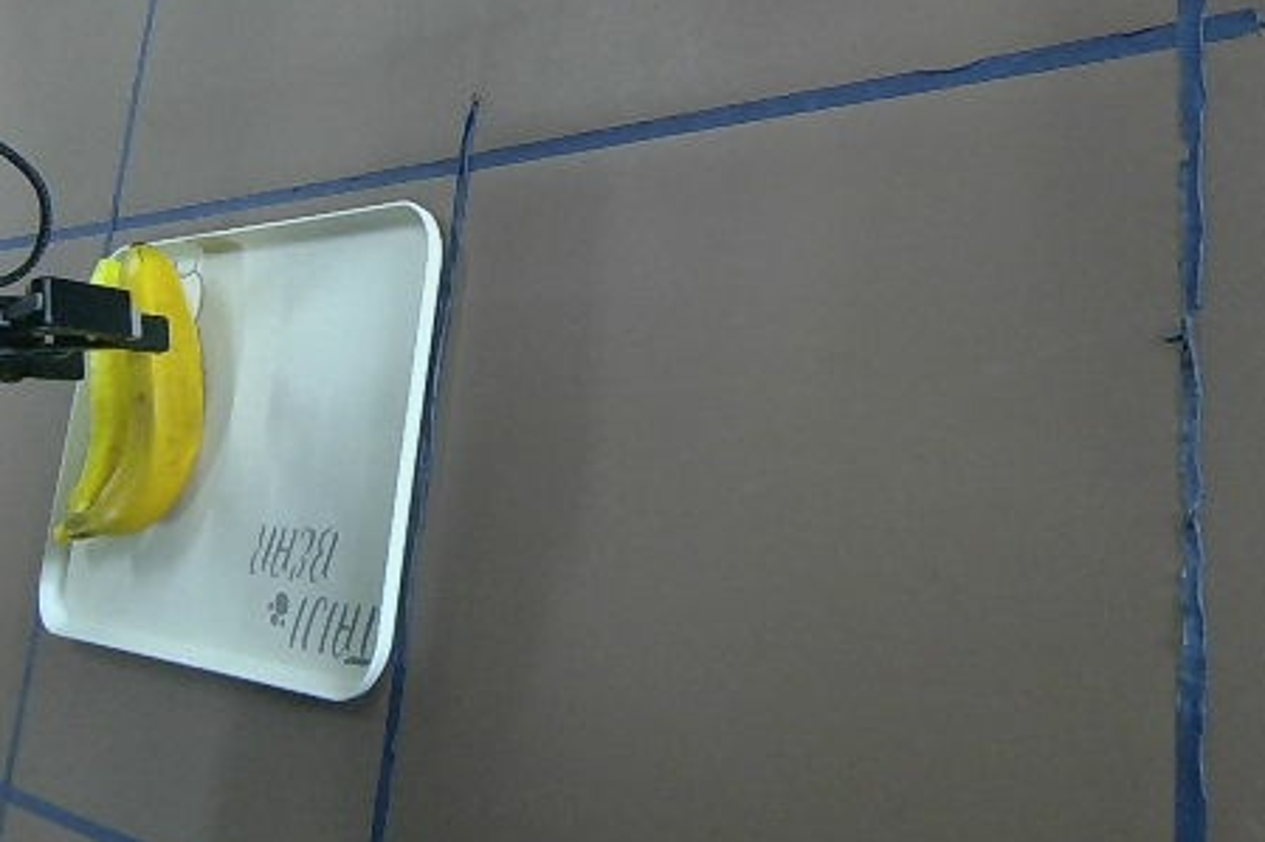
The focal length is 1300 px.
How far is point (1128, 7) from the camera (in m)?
0.489
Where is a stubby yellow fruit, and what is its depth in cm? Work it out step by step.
Position in the image: (145, 395)
Opposite edges: (120, 534), (163, 255)
Span in pixels = √((163 − 120)² + (534 − 255)²) = 282 px
Physical span ≈ 17.9 cm
Depth = focal length × physical span / span in pixels = 1300 × 17.9 / 282 = 82.5 cm
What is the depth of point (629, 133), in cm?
64.5
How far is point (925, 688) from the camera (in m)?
0.479
